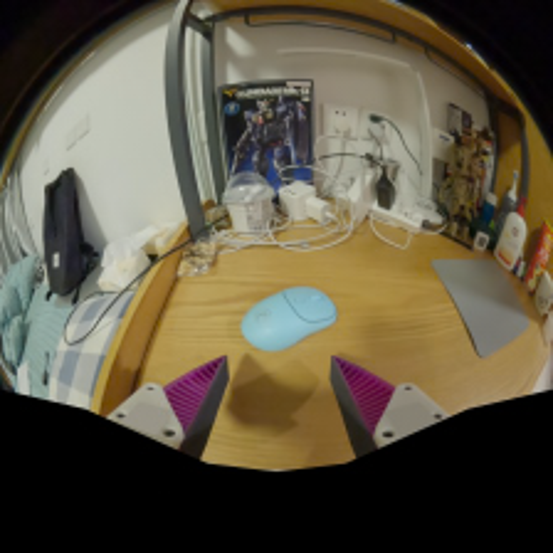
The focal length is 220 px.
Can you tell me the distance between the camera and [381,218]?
42.5 cm

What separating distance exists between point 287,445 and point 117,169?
2.556ft

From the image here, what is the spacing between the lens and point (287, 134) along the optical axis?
0.37 m

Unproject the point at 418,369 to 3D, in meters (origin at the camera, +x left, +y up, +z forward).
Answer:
(-0.161, -0.106, 0.188)

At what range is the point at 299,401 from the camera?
18.3cm

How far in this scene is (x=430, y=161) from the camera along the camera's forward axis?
360 millimetres

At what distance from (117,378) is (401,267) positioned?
42.9 centimetres

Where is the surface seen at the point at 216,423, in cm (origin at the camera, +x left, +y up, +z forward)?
(5.9, -14.3, 16.6)

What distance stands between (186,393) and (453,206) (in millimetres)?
610

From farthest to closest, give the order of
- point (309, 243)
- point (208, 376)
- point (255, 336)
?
point (309, 243)
point (255, 336)
point (208, 376)

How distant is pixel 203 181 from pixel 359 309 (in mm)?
470

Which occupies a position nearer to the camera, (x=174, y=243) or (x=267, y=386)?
(x=267, y=386)

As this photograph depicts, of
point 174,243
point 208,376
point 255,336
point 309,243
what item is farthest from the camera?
point 309,243

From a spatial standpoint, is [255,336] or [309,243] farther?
[309,243]

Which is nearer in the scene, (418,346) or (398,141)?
(418,346)

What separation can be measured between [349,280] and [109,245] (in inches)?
21.48

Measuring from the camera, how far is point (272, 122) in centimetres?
35.5

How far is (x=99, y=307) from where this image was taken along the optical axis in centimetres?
33.8

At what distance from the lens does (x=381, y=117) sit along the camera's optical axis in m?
0.37

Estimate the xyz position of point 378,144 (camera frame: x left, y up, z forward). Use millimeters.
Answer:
(-254, 328, 419)

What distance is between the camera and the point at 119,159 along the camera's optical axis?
0.45 meters

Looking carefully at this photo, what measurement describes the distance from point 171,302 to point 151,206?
1.469 ft

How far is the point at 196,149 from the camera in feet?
1.43
